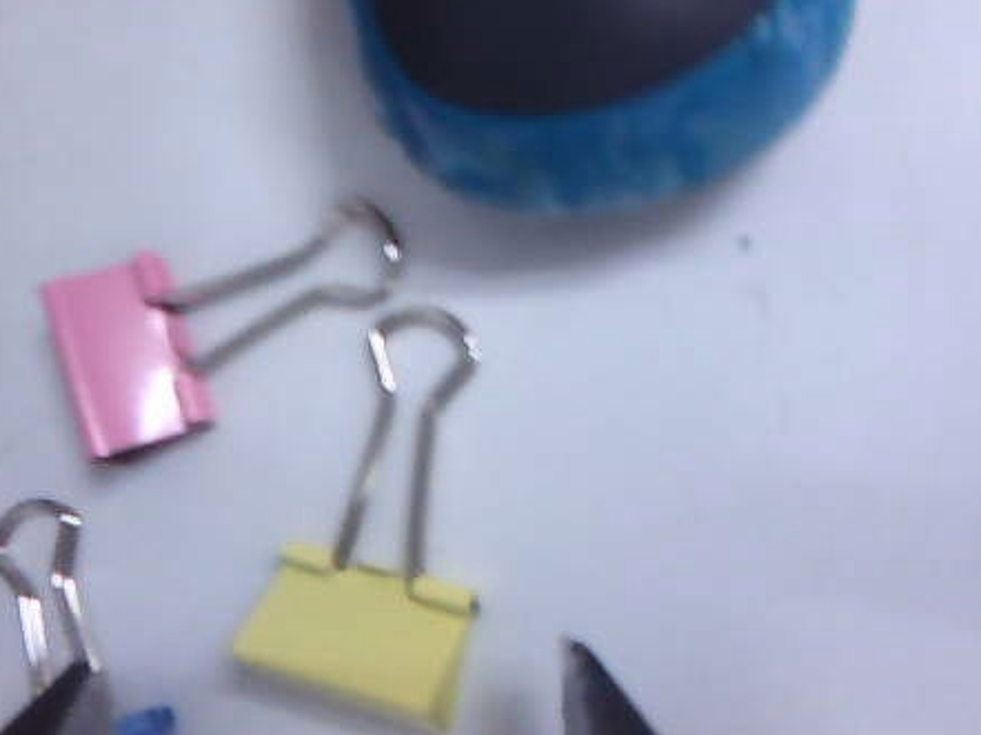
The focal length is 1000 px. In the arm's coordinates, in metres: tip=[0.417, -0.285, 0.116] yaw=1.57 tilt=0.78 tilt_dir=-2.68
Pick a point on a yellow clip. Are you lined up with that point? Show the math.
Yellow clip: pixel (369, 636)
Where the gripper would land, going straight down: (434, 640)
Gap right in the image: about -0.008 m
Gap up in the image: about -0.001 m
Image right, in the arm's axes = (cos(yaw), sin(yaw)) = (cos(1.57), sin(1.57)) = (0.001, 1.000)
Image up, in the arm's axes = (-sin(yaw), cos(yaw)) = (-1.000, 0.001)
Move = gap right * image right + gap up * image up = -0.008 * (0.001, 1.000) + (-0.001) * (-1.000, 0.001) = (0.001, -0.008) m
Goal = tip + move = (0.417, -0.285) + (0.001, -0.008) = (0.418, -0.293) m
Length of the move = sqrt(0.001^2 + (-0.008)^2) = 0.008 m
Lined up (within 0.02 m)? 0.008 < 0.02, so yes
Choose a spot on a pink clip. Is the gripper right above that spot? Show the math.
Pink clip: pixel (136, 391)
Where the gripper would land, going straight down: (434, 640)
Gap right in the image: about -0.042 m
Gap up in the image: about 0.028 m
Image right, in the arm's axes = (cos(yaw), sin(yaw)) = (cos(1.57), sin(1.57)) = (0.001, 1.000)
Image up, in the arm's axes = (-sin(yaw), cos(yaw)) = (-1.000, 0.001)
Move = gap right * image right + gap up * image up = -0.042 * (0.001, 1.000) + 0.028 * (-1.000, 0.001) = (-0.028, -0.042) m
Goal = tip + move = (0.417, -0.285) + (-0.028, -0.042) = (0.389, -0.327) m
Length of the move = sqrt((-0.028)^2 + (-0.042)^2) = 0.050 m
Lined up (within 0.02 m)? 0.050 >= 0.02, so no
